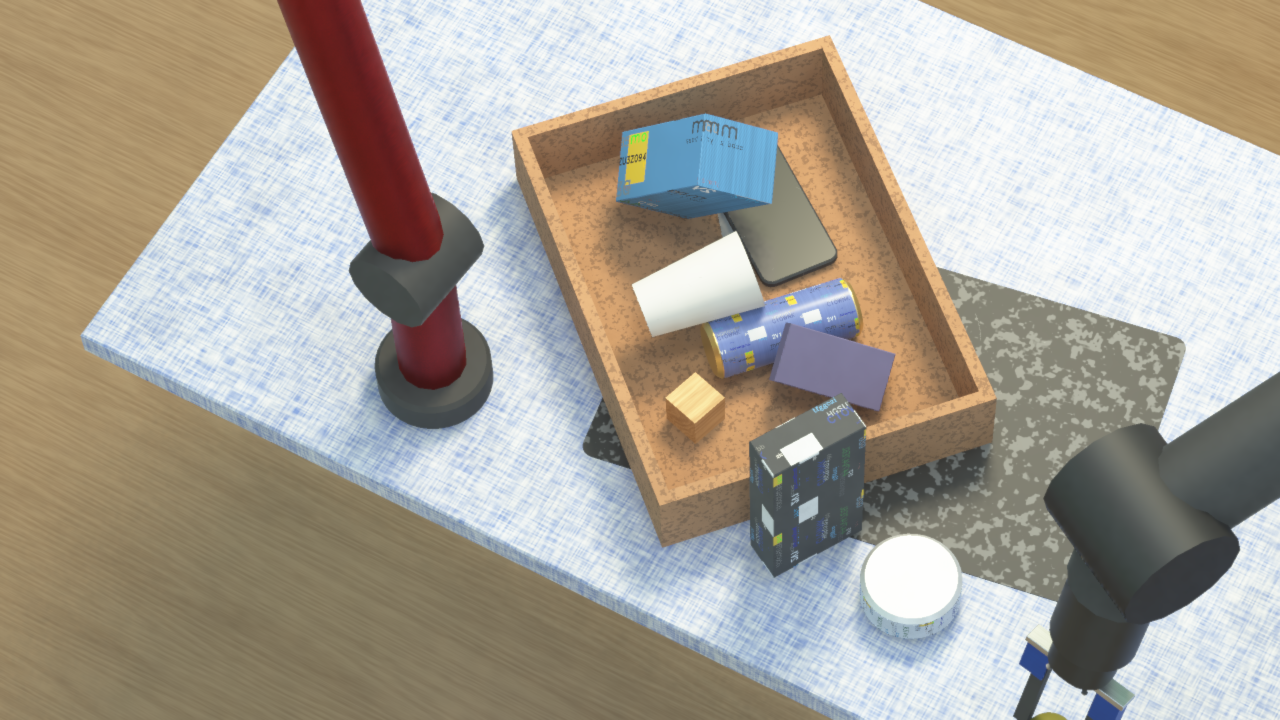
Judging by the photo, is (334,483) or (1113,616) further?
(334,483)

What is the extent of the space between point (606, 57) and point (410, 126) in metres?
0.192

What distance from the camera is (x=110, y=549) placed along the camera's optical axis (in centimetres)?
407.5

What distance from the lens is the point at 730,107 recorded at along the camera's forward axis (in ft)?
10.824

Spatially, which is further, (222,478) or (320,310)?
(222,478)

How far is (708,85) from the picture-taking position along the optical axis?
3.258 metres

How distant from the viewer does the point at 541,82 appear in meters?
3.353

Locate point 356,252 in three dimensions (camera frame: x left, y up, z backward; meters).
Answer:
(0.253, 0.096, -3.265)

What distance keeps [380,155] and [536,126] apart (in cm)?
37.9

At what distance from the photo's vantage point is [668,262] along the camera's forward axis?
324.4 centimetres

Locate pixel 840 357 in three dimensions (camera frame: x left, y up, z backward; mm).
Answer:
(-171, 2, -3130)

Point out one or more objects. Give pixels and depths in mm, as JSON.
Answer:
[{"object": "cup", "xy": [699, 288], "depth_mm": 3121}]

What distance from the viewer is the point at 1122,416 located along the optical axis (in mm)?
3153

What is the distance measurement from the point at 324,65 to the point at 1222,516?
29.74 inches

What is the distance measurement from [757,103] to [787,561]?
465mm

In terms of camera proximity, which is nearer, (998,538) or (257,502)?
(998,538)

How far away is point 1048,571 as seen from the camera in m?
3.079

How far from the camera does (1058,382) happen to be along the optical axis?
3172mm
